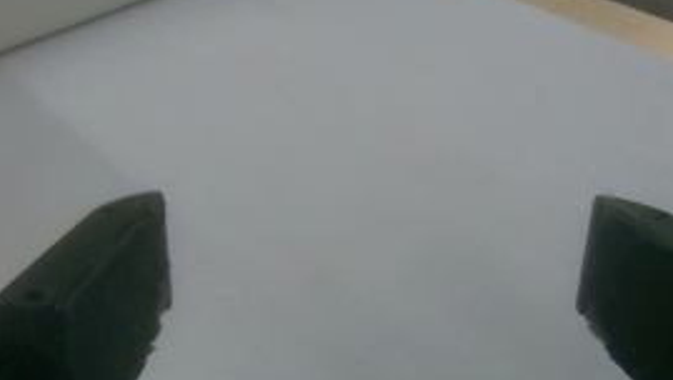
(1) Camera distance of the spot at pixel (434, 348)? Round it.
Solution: 8 inches
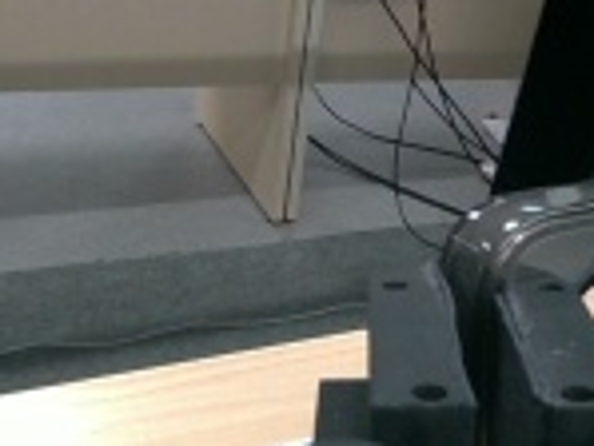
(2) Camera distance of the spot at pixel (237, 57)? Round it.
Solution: 69 inches
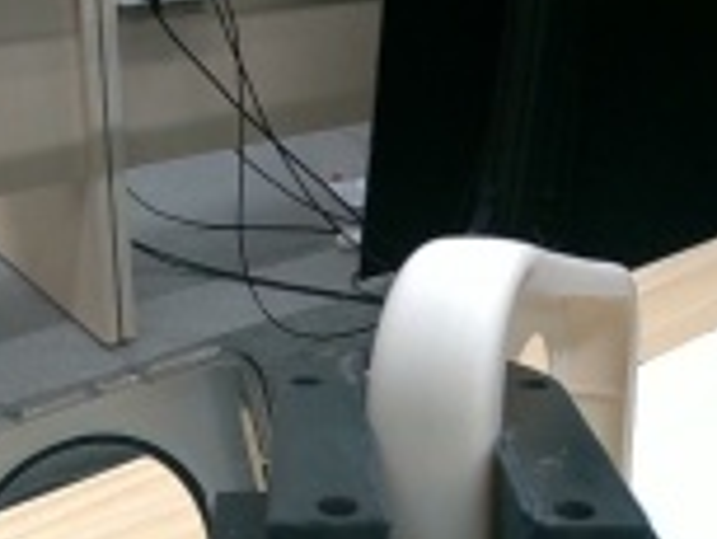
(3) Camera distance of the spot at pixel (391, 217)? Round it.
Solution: 66 inches
